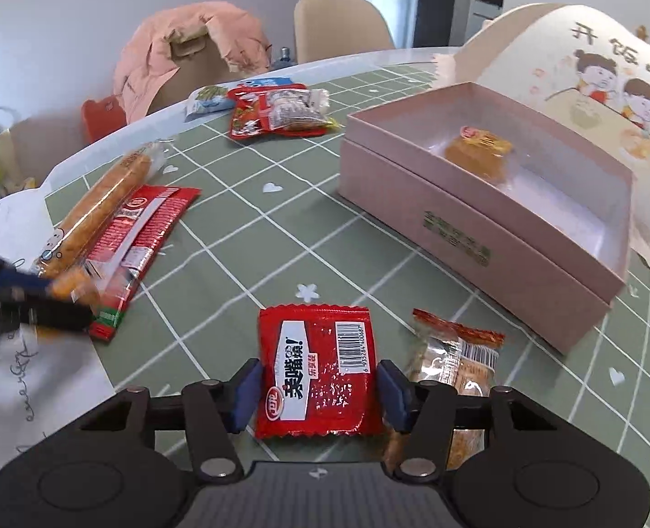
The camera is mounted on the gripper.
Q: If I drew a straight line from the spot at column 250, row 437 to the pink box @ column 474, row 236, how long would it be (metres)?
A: 0.160 m
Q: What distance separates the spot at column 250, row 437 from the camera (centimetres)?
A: 14.0 cm
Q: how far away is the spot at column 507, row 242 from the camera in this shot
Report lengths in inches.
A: 6.5 in
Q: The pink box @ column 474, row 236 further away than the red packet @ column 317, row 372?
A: yes
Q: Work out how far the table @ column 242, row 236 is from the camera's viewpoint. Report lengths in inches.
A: 8.9 in
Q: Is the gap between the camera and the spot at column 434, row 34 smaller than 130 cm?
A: no
